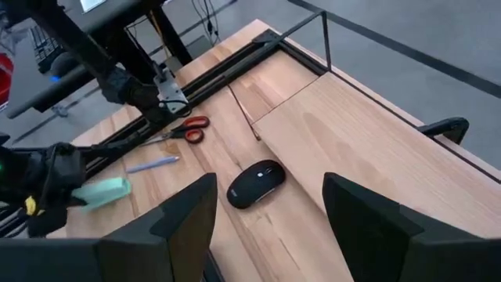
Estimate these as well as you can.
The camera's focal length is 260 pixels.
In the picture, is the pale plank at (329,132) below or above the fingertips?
Above.
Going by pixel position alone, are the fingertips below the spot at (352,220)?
No.
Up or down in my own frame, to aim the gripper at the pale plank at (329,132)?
Down.
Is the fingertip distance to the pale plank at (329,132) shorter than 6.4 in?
No.
